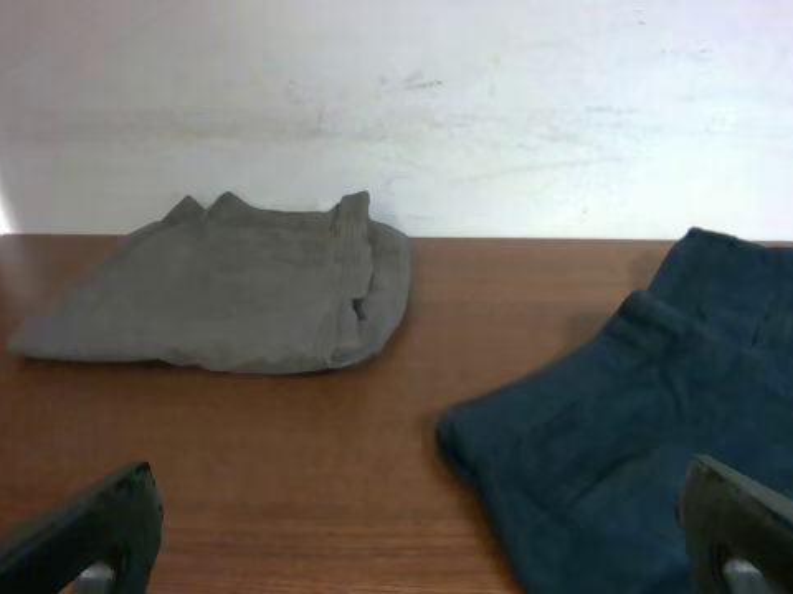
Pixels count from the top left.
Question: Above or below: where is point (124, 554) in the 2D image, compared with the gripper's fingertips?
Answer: Below.

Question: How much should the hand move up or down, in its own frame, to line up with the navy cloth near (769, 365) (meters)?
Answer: Down: 0.155 meters.

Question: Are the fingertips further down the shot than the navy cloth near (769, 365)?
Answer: Yes.

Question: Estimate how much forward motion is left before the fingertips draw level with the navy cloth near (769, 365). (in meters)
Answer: 0.275 meters.

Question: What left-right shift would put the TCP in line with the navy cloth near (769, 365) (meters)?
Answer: Right: 0.266 meters.

